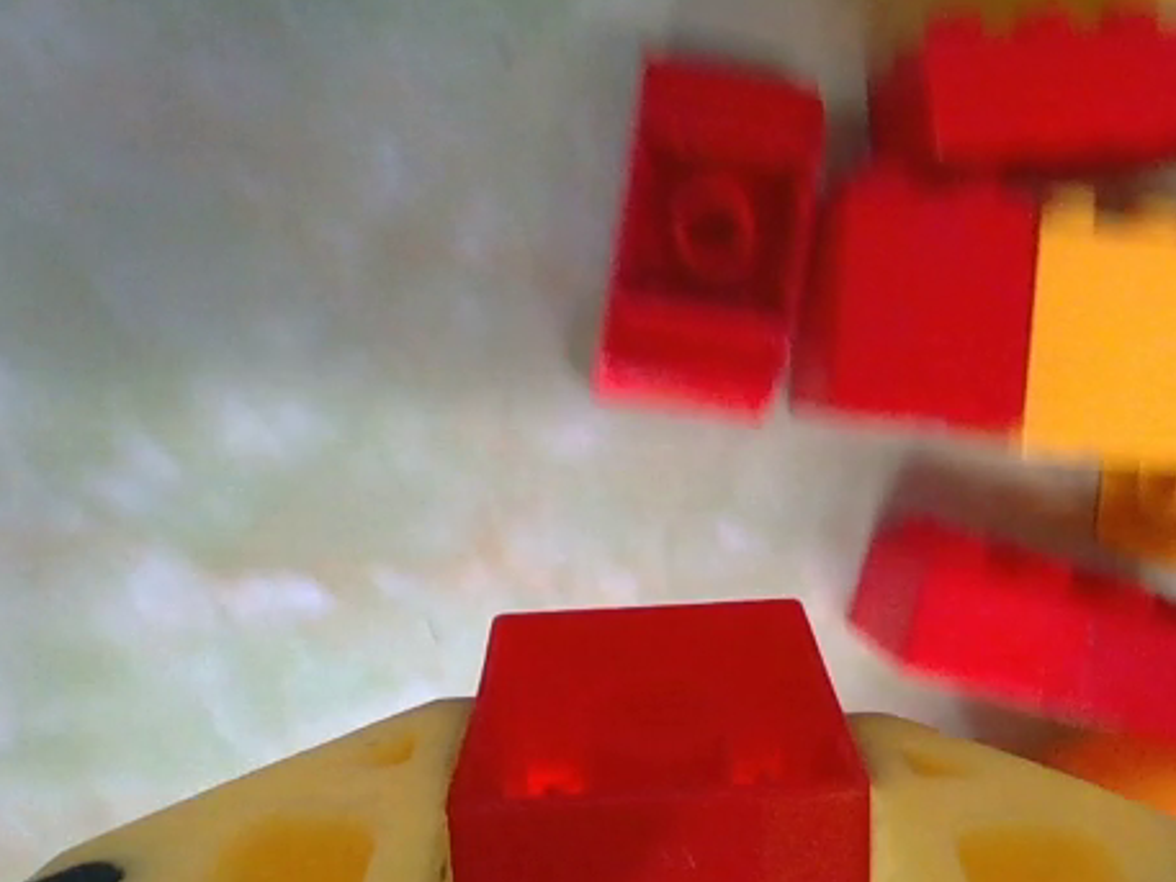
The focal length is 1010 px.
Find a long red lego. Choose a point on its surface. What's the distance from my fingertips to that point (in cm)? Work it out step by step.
Where the fingertips would meet: pixel (662, 703), depth ≈ 9.5 cm
Long red lego: pixel (729, 137), depth ≈ 16.9 cm
Ahead = object depth − fingertip depth = 16.9 − 9.5 = 7.4 cm
Right of the fingertips ≈ 1.2 cm
Down from the fingertips ≈ -7.2 cm
Total distance = √(ahead² + right² + down²) = √(7.4² + 1.2² + (-7.2)²) = 10.4 cm
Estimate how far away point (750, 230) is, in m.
0.171
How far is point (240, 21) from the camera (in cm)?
18.1
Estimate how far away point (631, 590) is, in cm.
19.1
